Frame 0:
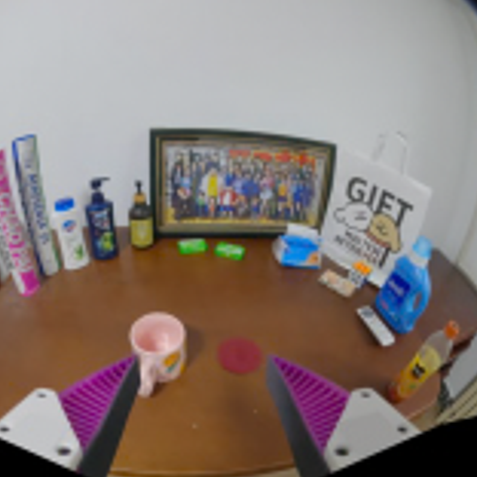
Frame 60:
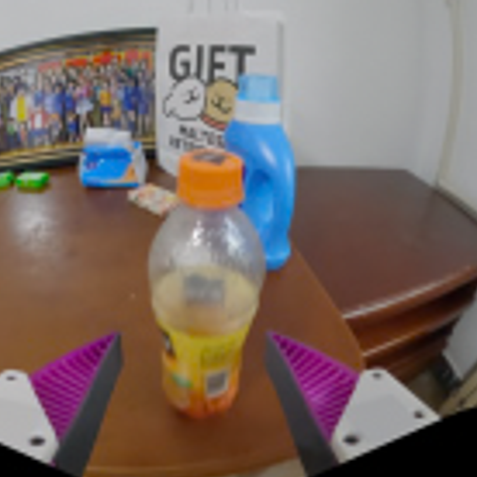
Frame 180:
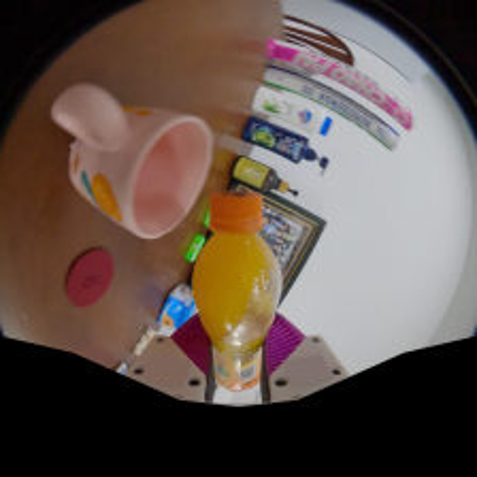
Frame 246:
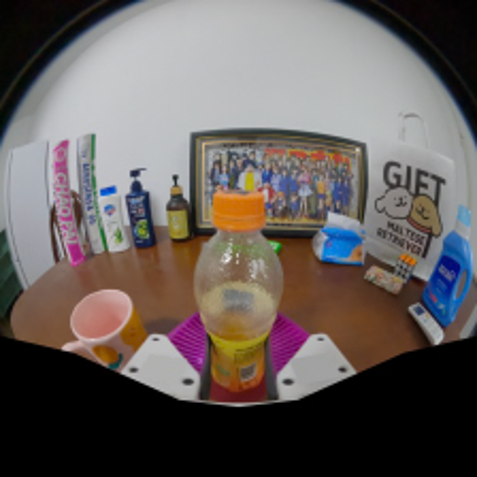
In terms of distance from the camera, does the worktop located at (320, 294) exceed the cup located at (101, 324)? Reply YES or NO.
YES
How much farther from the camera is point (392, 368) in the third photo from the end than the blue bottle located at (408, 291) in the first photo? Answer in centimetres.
14.5
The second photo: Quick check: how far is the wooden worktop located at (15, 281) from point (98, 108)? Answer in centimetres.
52.6
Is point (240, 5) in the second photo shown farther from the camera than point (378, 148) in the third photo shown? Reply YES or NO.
YES
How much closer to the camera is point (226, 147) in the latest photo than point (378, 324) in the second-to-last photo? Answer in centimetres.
11.6
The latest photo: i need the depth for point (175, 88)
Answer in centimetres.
52.0
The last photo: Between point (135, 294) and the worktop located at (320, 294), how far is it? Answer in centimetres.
38.0
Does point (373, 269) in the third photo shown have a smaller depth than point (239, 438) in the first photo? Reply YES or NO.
NO
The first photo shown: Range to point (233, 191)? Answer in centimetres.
86.7
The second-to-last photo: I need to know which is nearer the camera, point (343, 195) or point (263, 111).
point (263, 111)
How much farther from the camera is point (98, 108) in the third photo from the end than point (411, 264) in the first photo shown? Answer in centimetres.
9.5
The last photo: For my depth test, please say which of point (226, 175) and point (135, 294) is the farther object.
point (226, 175)
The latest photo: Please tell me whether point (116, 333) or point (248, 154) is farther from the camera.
point (248, 154)
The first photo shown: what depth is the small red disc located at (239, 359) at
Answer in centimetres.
50.3
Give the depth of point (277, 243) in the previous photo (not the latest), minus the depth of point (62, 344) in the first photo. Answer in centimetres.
19.3
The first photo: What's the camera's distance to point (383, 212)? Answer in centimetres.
70.4
